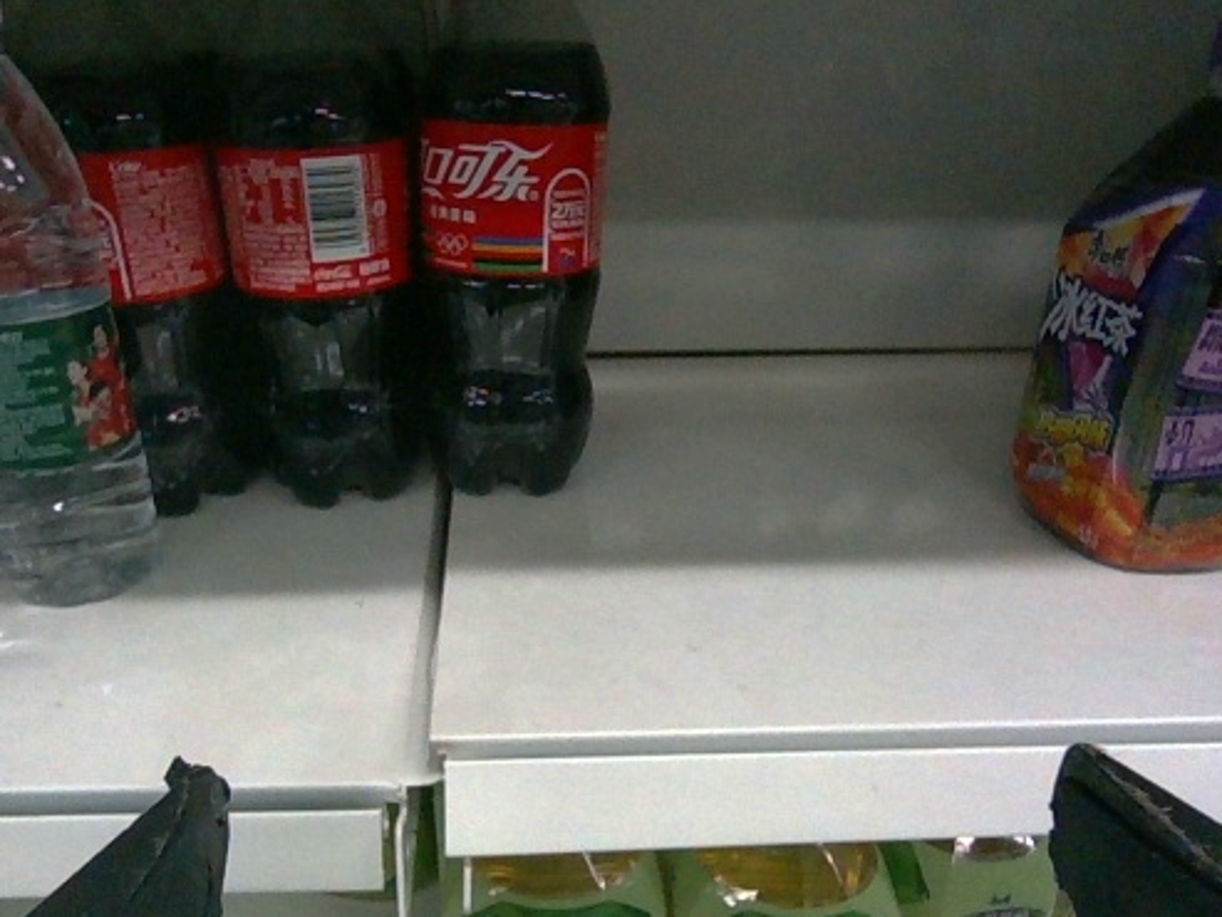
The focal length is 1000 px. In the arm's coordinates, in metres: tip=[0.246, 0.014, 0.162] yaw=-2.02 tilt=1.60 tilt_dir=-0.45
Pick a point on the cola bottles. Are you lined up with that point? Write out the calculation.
Cola bottles: at (506, 258)
Where the gripper would land if it went straight down: below the image
Offset right in the image ≈ -0.025 m
Offset up in the image ≈ 0.331 m
Image right, in the arm's axes = (cos(yaw), sin(yaw)) = (cos(-2.02), sin(-2.02)) = (-0.434, -0.901)
Image up, in the arm's axes = (-sin(yaw), cos(yaw)) = (0.901, -0.434)
Move = offset right × image right + offset up × image up = -0.025 × (-0.434, -0.901) + 0.331 × (0.901, -0.434) = (0.309, -0.121) m
Target = tip + move = (0.246, 0.014) + (0.309, -0.121) = (0.555, -0.107) m
Distance to move = √(0.309² + (-0.121)²) = 0.332 m
Lined up (within 0.02 m)? 0.332 ≥ 0.02, so no
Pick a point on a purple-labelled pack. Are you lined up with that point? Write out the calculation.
Purple-labelled pack: at (1176, 345)
Where the gripper would land if it went straight down: below the image
Offset right in the image ≈ 0.215 m
Offset up in the image ≈ 0.272 m
Image right, in the arm's axes = (cos(yaw), sin(yaw)) = (cos(-2.02), sin(-2.02)) = (-0.434, -0.901)
Image up, in the arm's axes = (-sin(yaw), cos(yaw)) = (0.901, -0.434)
Move = offset right × image right + offset up × image up = 0.215 × (-0.434, -0.901) + 0.272 × (0.901, -0.434) = (0.152, -0.312) m
Target = tip + move = (0.246, 0.014) + (0.152, -0.312) = (0.398, -0.298) m
Distance to move = √(0.152² + (-0.312)²) = 0.347 m
Lined up (within 0.02 m)? 0.347 ≥ 0.02, so no
